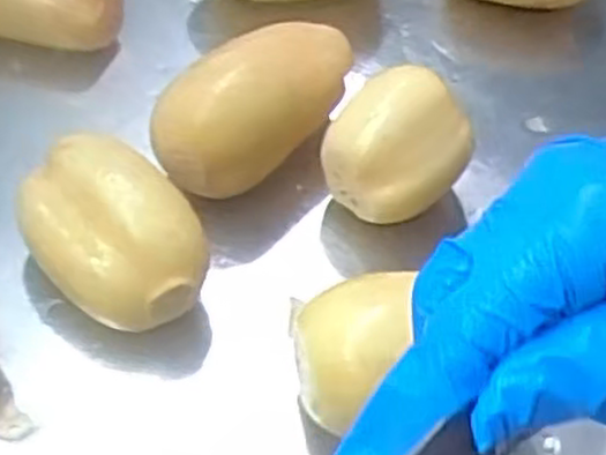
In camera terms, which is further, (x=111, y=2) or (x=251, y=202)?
(x=111, y=2)

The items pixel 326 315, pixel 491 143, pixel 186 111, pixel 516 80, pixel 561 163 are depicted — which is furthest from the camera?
pixel 516 80

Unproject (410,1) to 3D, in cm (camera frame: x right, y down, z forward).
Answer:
(7.6, -16.0, 64.1)

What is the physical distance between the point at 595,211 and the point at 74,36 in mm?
423

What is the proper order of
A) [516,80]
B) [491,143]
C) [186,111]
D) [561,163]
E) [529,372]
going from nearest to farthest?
[529,372] → [561,163] → [186,111] → [491,143] → [516,80]

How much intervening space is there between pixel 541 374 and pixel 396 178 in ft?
0.914

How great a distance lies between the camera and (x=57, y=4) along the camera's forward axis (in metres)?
0.547

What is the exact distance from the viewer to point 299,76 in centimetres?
50.3

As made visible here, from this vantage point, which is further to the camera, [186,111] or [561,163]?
[186,111]

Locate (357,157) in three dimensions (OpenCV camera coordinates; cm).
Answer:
(2.9, -3.7, 47.5)

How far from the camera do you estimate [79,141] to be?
0.451m

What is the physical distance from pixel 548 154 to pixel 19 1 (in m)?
0.405

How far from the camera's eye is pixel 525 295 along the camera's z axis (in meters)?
0.209

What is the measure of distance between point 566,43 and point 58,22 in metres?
0.347

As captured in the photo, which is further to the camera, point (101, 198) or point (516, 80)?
point (516, 80)

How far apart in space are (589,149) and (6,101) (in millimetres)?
420

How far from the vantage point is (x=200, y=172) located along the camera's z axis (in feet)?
1.607

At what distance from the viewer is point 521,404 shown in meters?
0.205

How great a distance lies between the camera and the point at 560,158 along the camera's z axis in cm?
23.1

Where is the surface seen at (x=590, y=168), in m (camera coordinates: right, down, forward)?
(0.072, -0.015, 0.225)

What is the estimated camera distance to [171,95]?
0.476 meters

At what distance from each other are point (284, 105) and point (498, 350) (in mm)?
301

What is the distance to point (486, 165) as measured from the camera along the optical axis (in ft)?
1.776
